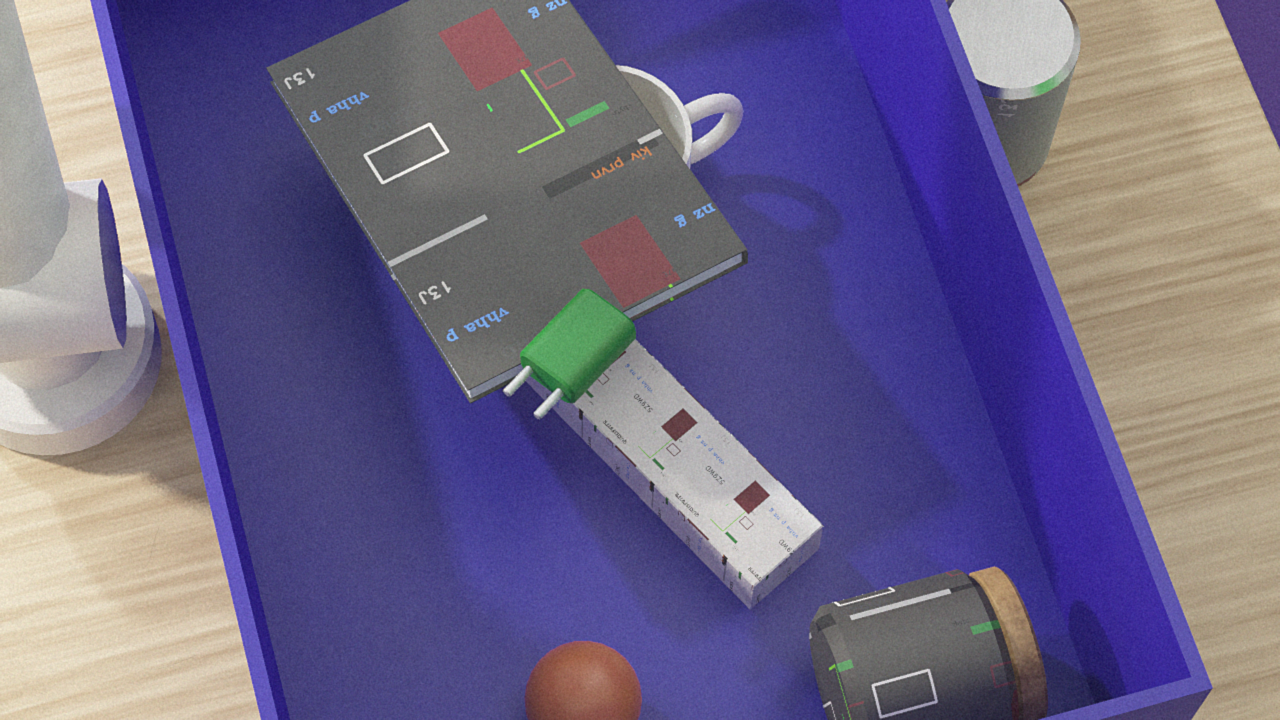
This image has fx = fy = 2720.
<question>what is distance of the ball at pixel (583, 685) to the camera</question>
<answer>4.2 feet</answer>
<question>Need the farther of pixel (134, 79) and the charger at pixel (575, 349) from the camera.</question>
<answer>Pixel (134, 79)</answer>
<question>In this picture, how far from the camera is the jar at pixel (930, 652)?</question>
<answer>4.2 feet</answer>
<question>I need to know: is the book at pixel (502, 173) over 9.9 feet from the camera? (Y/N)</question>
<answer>N</answer>
